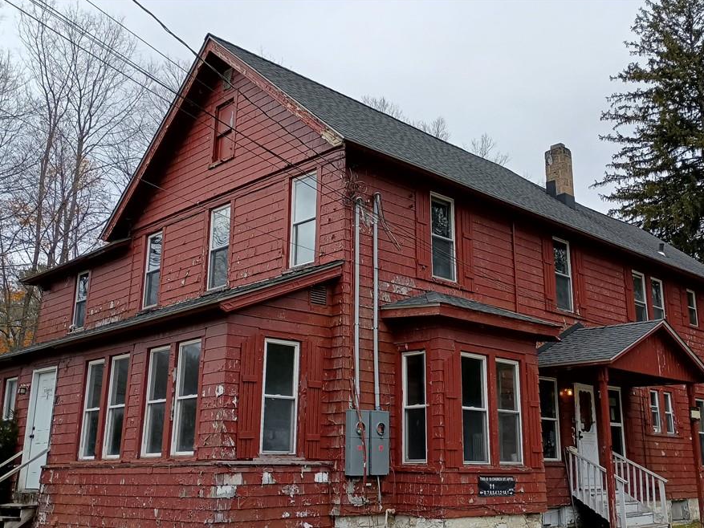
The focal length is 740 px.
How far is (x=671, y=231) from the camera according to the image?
3872 cm

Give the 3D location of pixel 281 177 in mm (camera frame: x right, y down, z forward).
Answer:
(-1244, -1527, 13191)

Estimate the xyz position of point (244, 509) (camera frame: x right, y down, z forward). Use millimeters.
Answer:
(-1399, 3214, 9772)

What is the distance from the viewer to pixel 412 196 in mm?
12732

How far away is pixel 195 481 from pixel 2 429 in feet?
24.6

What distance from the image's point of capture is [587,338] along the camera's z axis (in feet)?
46.2

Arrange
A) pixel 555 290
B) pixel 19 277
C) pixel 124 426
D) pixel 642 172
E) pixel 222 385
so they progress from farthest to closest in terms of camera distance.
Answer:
pixel 642 172 → pixel 19 277 → pixel 555 290 → pixel 124 426 → pixel 222 385

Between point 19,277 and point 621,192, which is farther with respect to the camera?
point 621,192

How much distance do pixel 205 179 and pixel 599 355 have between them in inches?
327

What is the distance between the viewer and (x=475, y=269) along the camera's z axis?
1350 centimetres

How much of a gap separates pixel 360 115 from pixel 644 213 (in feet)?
95.6

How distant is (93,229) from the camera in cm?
2939

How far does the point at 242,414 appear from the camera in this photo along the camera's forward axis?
10.2 m

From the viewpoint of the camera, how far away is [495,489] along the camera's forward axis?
11.1m

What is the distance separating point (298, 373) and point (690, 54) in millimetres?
37378

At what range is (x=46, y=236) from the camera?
2832 centimetres

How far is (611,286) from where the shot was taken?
17085 mm

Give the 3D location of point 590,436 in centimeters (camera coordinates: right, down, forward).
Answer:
(477, 345, 1456)

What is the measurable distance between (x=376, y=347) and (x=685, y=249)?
31.6 metres

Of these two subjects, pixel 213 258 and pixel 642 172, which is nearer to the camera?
pixel 213 258

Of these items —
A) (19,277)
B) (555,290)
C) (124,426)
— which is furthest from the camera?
(19,277)

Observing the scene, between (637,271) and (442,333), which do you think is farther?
(637,271)

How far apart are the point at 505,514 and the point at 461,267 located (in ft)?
14.1
